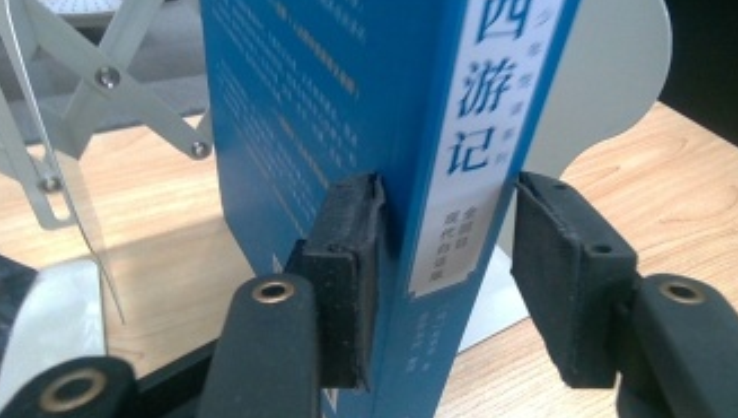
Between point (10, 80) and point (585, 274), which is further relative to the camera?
point (10, 80)

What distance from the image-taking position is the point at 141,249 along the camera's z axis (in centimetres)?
27.7

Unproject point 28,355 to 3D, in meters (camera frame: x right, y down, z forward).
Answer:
(-0.149, 0.064, 0.225)

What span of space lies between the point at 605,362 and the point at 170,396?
6.5 centimetres

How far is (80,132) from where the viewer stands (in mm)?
234

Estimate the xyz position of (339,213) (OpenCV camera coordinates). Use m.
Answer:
(-0.005, 0.001, 0.086)

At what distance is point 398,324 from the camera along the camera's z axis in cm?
11.4

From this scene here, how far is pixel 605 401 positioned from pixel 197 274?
21.5 cm

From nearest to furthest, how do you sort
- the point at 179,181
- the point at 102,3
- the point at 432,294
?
the point at 432,294, the point at 179,181, the point at 102,3

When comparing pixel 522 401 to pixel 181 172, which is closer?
pixel 522 401

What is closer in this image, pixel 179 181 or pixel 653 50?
pixel 653 50

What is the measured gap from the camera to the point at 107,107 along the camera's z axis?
0.760ft

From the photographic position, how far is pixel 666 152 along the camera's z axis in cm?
39.9

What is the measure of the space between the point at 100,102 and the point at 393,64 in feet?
0.636

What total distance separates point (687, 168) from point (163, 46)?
1.742 metres

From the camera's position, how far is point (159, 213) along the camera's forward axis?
29.7 centimetres

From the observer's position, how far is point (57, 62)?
226mm

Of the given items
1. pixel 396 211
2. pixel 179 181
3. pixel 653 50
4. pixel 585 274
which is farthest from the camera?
pixel 179 181

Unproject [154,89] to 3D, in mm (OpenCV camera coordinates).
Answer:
(-660, -371, 1530)

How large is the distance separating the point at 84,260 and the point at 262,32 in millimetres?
174

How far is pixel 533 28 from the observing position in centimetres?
7.8

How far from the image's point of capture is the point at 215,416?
52 mm

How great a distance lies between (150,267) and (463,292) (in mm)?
199
